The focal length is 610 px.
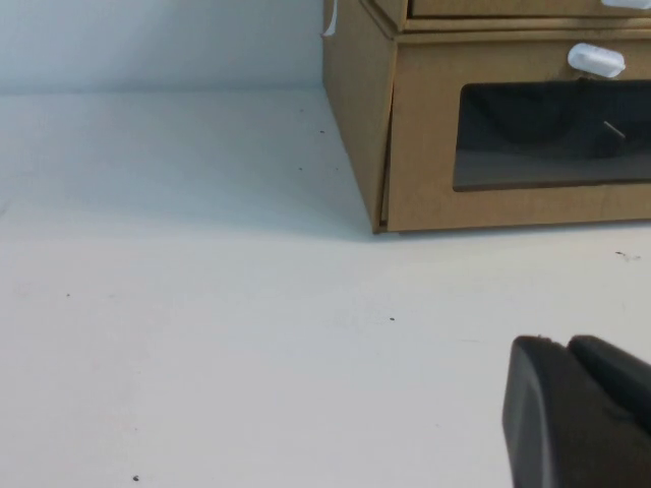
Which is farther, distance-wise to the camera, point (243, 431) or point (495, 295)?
point (495, 295)

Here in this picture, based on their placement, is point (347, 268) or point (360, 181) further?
point (360, 181)

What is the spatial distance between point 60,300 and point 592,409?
15.32 inches

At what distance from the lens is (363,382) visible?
358 mm

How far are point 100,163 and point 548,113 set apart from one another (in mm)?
394

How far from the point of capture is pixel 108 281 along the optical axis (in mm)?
433

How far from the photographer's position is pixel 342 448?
32.0cm

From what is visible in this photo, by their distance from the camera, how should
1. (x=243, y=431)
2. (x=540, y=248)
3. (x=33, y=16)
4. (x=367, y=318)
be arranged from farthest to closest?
(x=33, y=16), (x=540, y=248), (x=367, y=318), (x=243, y=431)

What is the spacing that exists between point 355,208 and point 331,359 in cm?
18.1

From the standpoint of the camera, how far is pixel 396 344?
0.385m

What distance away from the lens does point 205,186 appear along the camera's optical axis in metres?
0.548

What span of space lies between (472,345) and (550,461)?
31.6 centimetres

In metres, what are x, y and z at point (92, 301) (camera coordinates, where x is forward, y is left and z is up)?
(0.415, 0.152, -0.033)

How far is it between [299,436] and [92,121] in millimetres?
468

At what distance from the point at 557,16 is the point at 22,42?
563mm

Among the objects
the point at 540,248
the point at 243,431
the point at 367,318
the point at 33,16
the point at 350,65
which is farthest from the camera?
the point at 33,16

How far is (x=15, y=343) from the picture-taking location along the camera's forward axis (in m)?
0.381

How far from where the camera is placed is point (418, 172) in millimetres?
452

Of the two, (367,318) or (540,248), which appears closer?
(367,318)

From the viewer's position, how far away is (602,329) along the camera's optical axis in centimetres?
40.0

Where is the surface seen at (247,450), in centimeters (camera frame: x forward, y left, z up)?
(31.9, 3.7, -10.2)

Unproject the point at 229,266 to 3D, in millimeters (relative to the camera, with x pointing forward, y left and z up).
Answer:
(449, 65, -11)

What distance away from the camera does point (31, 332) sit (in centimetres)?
38.9
